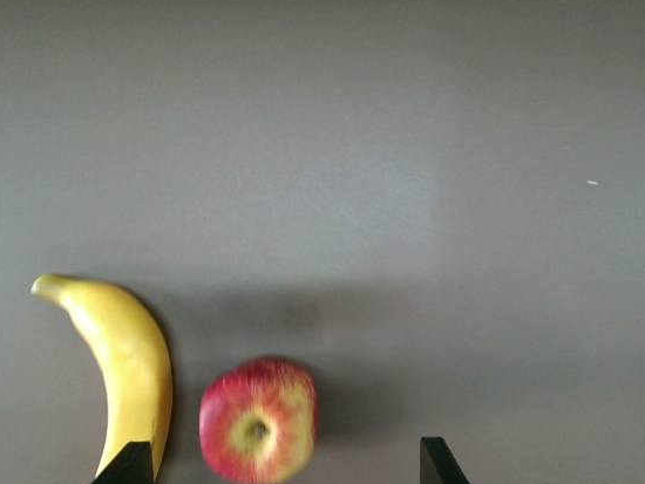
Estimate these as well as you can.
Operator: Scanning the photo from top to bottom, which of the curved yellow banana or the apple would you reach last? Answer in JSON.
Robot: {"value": "the apple"}
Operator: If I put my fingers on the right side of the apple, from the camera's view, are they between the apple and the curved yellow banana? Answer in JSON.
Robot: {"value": "no"}
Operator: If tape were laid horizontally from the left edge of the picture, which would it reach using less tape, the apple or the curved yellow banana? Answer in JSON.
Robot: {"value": "the curved yellow banana"}
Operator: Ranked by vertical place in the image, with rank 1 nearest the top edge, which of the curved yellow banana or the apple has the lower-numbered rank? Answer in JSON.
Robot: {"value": "the curved yellow banana"}
